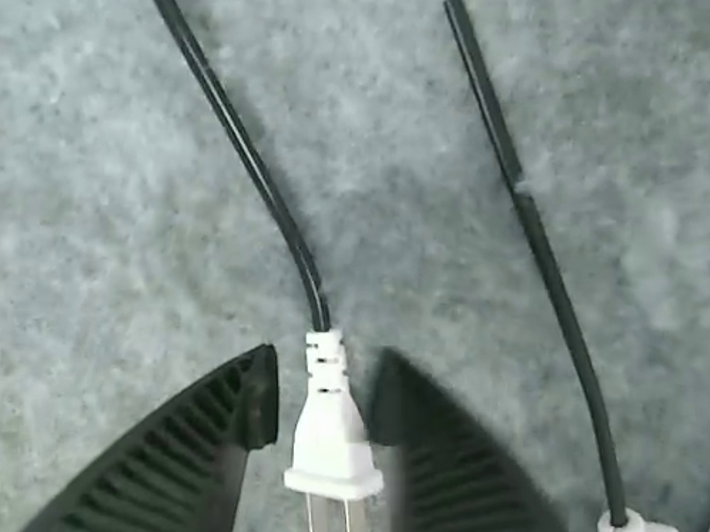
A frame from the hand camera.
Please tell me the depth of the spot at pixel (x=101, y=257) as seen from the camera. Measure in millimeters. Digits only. 152
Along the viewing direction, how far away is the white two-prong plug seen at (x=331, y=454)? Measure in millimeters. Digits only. 151
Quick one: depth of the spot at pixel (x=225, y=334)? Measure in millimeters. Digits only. 158
